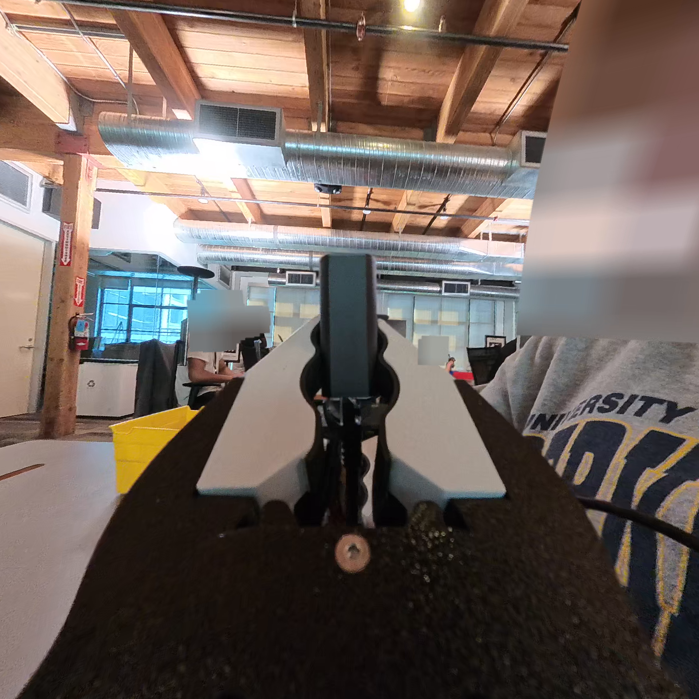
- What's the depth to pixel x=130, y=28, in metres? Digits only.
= 2.007
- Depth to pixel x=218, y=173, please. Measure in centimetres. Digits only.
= 278.9
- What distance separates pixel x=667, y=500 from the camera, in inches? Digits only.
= 7.1
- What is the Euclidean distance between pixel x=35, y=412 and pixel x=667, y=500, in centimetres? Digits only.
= 600.8
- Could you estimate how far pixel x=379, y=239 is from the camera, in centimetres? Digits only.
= 492.3
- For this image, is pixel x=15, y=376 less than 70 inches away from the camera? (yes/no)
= no
